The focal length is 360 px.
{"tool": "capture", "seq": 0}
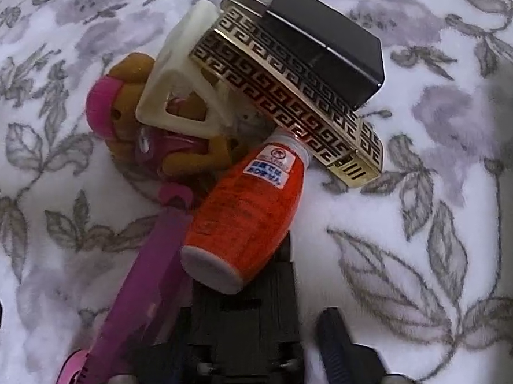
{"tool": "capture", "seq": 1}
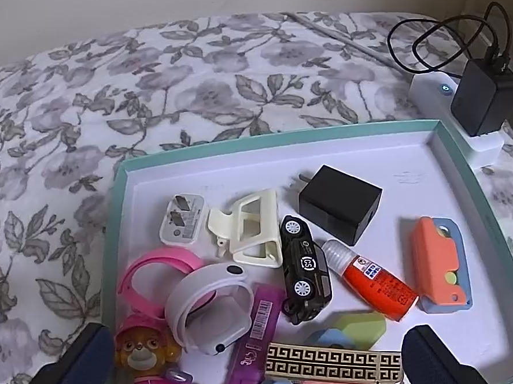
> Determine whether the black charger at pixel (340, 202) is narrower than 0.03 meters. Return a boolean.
False
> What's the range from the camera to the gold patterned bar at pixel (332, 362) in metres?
In camera coordinates, the gold patterned bar at pixel (332, 362) has a depth of 0.186 meters.
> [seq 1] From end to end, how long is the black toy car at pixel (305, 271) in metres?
From one end to the other, the black toy car at pixel (305, 271) is roughly 0.066 meters.
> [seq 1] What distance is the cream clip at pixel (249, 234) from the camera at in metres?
The photo places the cream clip at pixel (249, 234) at a depth of 0.238 meters.
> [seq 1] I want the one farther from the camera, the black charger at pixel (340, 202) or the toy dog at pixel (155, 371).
Comparing the black charger at pixel (340, 202) with the toy dog at pixel (155, 371), the object at greater depth is the black charger.
